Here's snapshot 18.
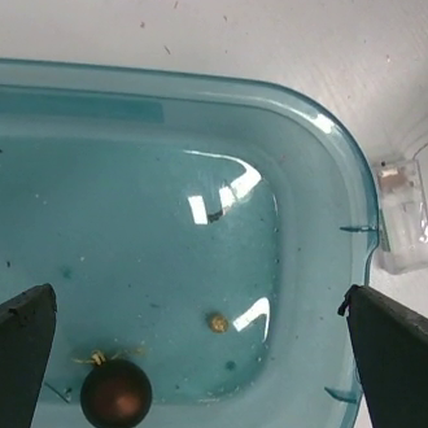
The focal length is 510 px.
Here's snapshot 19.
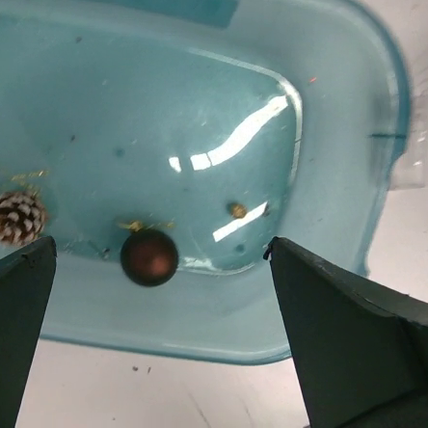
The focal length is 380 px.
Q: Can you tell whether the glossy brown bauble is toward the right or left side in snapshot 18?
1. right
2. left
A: 2
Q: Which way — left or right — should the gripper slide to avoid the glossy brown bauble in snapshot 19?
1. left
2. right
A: 2
